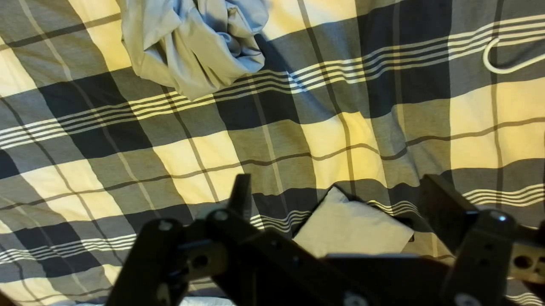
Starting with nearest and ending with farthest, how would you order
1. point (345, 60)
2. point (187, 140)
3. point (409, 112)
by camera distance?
1. point (345, 60)
2. point (409, 112)
3. point (187, 140)

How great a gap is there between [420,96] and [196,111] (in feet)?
1.279

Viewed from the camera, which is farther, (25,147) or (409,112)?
(25,147)

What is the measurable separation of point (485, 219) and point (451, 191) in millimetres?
22

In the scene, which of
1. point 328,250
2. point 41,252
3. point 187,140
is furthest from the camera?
point 41,252

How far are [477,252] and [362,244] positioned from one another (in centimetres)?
63.1

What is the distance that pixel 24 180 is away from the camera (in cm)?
68.2

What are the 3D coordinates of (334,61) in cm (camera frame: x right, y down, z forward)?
(9.7, -15.0, 50.5)

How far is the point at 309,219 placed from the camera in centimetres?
66.8

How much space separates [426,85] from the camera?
50.3 centimetres

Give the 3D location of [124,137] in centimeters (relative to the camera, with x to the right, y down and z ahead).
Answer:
(-29.5, -3.3, 61.6)

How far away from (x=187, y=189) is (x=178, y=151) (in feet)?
0.309

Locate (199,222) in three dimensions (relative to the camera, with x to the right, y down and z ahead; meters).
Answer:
(-0.029, 0.026, 0.119)

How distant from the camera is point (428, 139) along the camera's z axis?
557 millimetres

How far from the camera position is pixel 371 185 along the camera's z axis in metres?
0.626

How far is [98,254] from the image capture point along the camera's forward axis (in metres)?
0.803

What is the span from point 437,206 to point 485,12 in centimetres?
44.7

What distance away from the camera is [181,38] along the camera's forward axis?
432mm

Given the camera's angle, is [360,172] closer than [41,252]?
Yes

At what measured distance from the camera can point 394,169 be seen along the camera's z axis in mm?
559

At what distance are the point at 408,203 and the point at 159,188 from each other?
0.520m

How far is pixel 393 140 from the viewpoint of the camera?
1.720 feet
